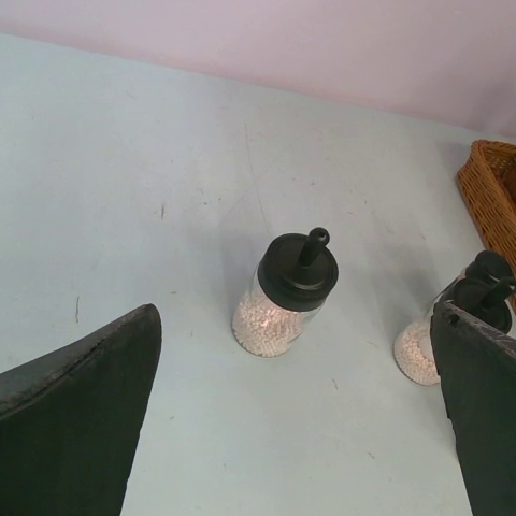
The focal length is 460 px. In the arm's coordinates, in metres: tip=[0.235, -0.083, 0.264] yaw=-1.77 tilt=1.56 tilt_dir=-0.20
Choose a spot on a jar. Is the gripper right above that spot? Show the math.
Jar: at (296, 276)
Where the gripper would land: (181, 490)
Offset right in the image ≈ 0.050 m
Offset up in the image ≈ 0.131 m
Image right, in the arm's axes = (cos(yaw), sin(yaw)) = (cos(-1.77), sin(-1.77)) = (-0.198, -0.980)
Image up, in the arm's axes = (-sin(yaw), cos(yaw)) = (0.980, -0.198)
Move = offset right · image right + offset up · image up = 0.050 · (-0.198, -0.980) + 0.131 · (0.980, -0.198) = (0.118, -0.075) m
New position = tip + move = (0.235, -0.083) + (0.118, -0.075) = (0.353, -0.158) m
Length of the move = √(0.118² + (-0.075)²) = 0.140 m
Lined up (within 0.02 m)? 0.140 ≥ 0.02, so no
